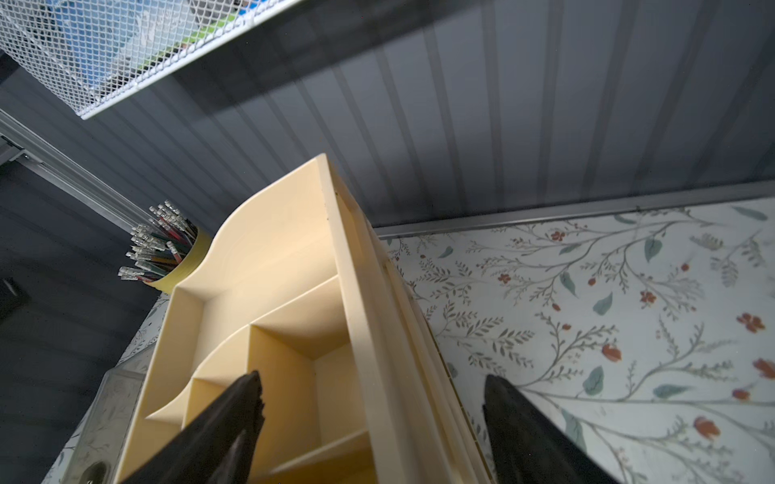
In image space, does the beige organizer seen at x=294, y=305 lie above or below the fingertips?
above
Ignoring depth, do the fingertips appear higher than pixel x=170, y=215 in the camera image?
no
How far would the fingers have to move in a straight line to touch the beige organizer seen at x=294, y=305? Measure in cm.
roughly 7.7 centimeters
